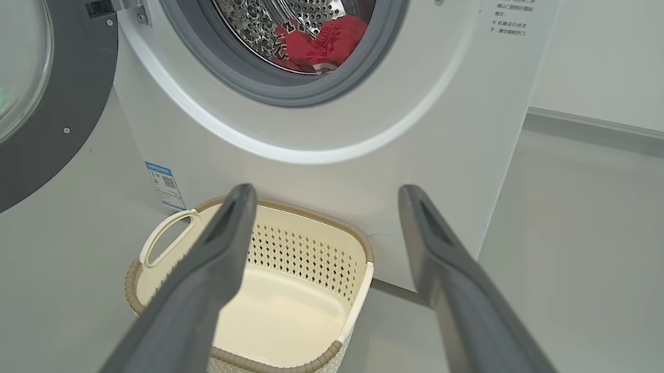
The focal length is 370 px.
Question: please estimate depth for the white wall at (654, 7)
In millimeters, please. Number only.
Answer: 688

Question: please estimate depth for the spot at (113, 190)
In millimeters, please. Number only.
Answer: 785

Question: please estimate depth for the spot at (211, 173)
In millimeters, please. Number only.
Answer: 575

Question: please estimate depth for the spot at (55, 264)
In millimeters, please. Number only.
Answer: 628

Question: please estimate depth for the spot at (610, 241)
In millimeters, please. Number only.
Answer: 685

Question: please estimate depth for the spot at (221, 35)
In millimeters, please. Number only.
Answer: 489

Question: Which object has the greater depth, the spot at (536, 170) or the spot at (484, 36)?
Answer: spot at (536, 170)

Question: What's the length of the vector from the spot at (536, 170) to the white wall at (654, 7)? In millimeters, please. Number only.
Answer: 383

